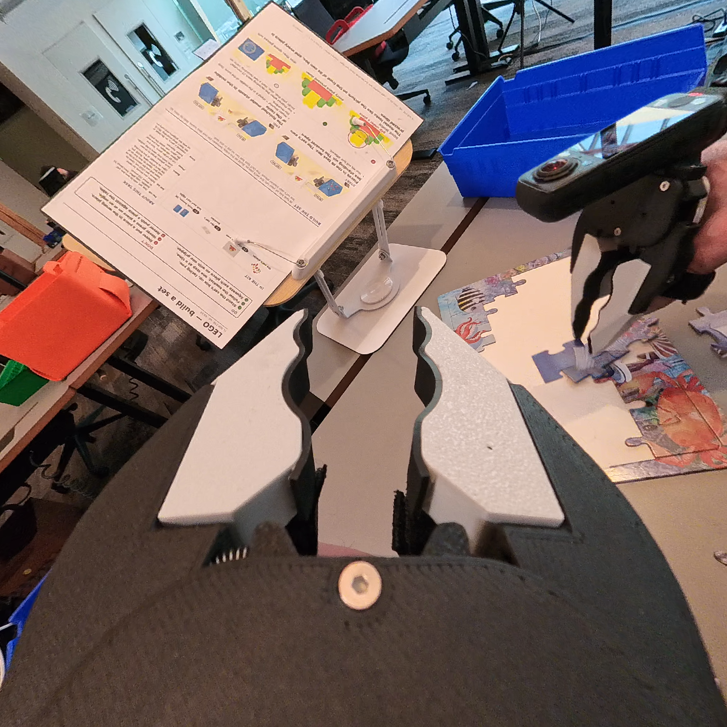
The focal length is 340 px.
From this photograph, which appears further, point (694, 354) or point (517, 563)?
point (694, 354)

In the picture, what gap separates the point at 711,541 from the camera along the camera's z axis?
0.265m

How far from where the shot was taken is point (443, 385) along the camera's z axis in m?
0.092

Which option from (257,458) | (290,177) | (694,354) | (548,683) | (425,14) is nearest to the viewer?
(548,683)

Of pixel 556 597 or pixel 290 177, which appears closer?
pixel 556 597

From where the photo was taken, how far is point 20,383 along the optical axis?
1.430m

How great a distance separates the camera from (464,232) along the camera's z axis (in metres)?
0.579

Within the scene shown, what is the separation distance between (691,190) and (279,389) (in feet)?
0.903

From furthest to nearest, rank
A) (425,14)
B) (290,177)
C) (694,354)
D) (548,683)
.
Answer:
(425,14)
(290,177)
(694,354)
(548,683)

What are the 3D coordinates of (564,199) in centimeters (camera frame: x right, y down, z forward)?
(12.4, -10.3, 20.9)

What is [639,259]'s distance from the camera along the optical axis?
0.249 meters

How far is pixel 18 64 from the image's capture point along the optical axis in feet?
15.205

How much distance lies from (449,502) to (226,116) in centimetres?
56.3

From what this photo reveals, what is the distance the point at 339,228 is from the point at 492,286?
231mm

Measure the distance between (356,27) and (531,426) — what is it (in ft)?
9.853

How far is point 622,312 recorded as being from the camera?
0.894 feet

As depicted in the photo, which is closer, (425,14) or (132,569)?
(132,569)

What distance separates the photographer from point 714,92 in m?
0.197

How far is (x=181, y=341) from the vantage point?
103.10 inches

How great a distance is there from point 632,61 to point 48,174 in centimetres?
555.2

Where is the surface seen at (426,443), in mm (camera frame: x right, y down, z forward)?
(14, 17, 77)

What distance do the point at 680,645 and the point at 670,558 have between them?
1.027 ft

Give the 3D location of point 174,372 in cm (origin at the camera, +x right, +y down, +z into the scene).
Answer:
(-133.5, 5.4, 241.5)
